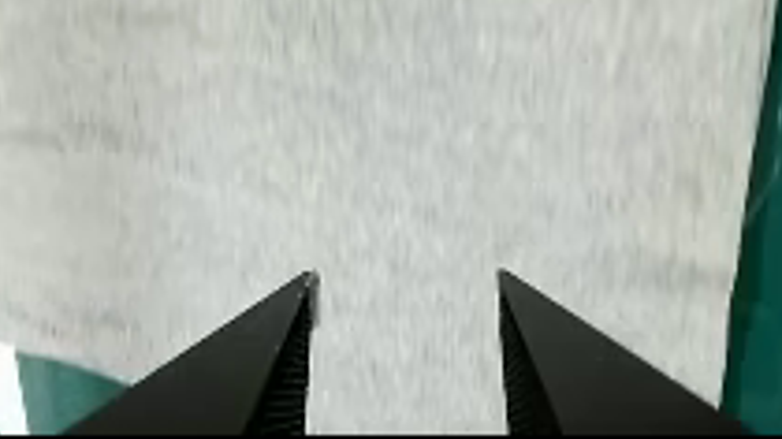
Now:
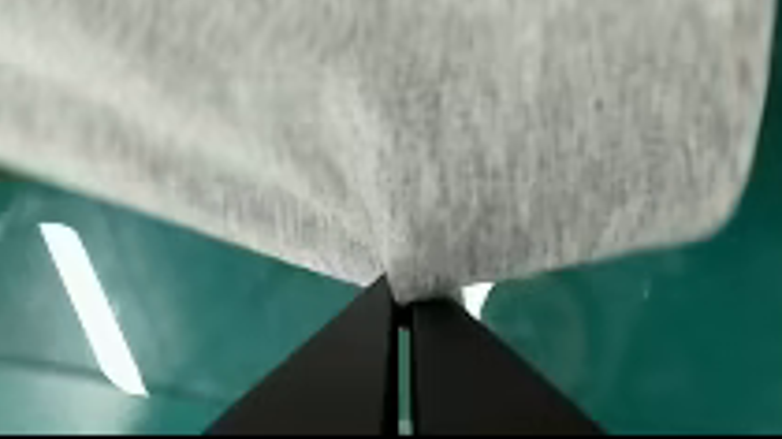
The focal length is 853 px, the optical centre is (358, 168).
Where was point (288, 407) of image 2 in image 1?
on the gripper
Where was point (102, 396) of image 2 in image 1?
out of view
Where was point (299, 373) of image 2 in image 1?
on the gripper
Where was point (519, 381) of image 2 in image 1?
on the gripper
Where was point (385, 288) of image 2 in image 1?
on the gripper
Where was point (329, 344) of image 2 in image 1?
on the gripper
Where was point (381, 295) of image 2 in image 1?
on the gripper
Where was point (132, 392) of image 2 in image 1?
out of view
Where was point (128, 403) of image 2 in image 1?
out of view
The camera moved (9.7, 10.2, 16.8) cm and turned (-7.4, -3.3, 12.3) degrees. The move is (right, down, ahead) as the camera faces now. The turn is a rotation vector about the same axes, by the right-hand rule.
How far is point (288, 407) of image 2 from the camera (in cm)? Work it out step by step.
In image 1: it moves with the camera, so can't triangulate
Estimated depth: about 11.1 cm
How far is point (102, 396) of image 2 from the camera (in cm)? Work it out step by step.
In image 1: out of view, so can't triangulate
Estimated depth: about 29.6 cm
